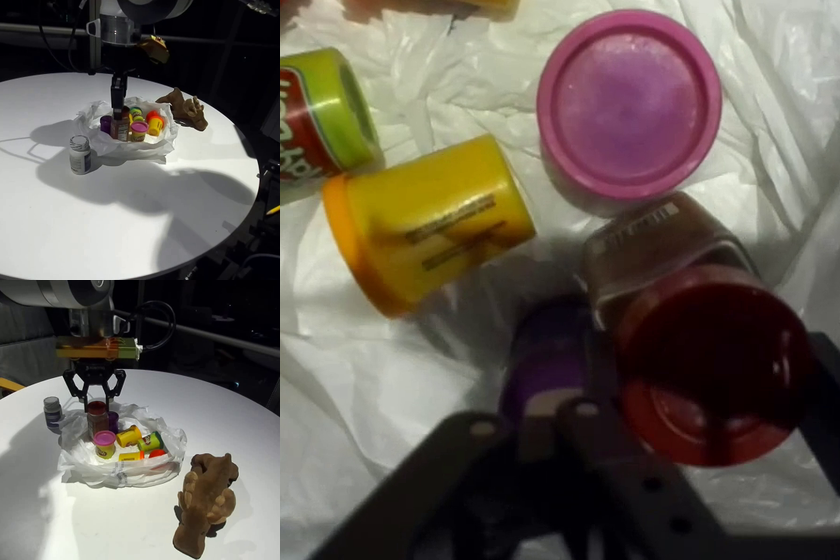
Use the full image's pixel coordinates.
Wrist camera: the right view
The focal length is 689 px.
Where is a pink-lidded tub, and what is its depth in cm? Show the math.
Location: (631, 107)
Endpoints: (628, 10), (628, 205)
Size in pixels = 205 - 10 = 195 px
Actual size ≈ 5.3 cm
Depth = focal length · actual size / size in pixels = 689 · 5.3 / 195 = 18.7 cm
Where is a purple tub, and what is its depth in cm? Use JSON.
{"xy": [551, 366], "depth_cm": 21.2}
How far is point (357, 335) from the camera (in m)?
0.264
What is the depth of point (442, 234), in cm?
21.4
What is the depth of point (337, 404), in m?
0.262
